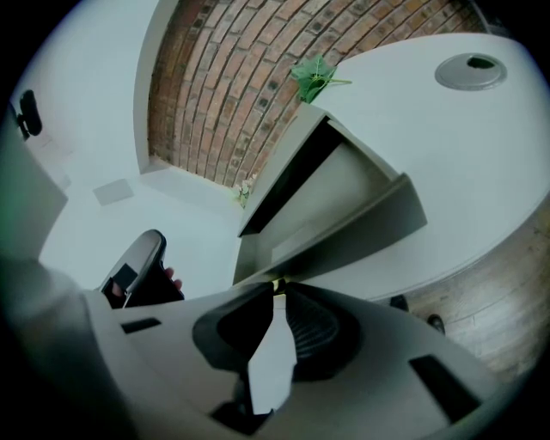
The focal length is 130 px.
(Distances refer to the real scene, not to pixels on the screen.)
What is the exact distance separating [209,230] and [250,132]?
54.6 cm

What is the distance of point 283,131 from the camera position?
1.641 ft

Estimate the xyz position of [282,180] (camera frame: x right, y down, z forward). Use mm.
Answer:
(3, -46, 151)

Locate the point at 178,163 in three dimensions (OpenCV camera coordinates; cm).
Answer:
(-60.5, -32.6, 62.5)

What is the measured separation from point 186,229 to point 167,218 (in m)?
0.14

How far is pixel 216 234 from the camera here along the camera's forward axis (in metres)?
0.68

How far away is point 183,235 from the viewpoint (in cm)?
60.7

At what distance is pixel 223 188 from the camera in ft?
2.46

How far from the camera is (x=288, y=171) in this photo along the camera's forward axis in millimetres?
142

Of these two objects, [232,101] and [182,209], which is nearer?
[232,101]

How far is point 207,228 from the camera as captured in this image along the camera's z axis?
2.192ft

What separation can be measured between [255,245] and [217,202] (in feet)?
1.83

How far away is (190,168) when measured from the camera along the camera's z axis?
65.1cm

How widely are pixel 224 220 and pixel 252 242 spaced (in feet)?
1.71

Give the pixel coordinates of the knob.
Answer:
(278, 284)

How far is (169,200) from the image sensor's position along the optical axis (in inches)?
22.87

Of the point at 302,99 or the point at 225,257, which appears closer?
the point at 302,99

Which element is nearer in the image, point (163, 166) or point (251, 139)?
point (251, 139)
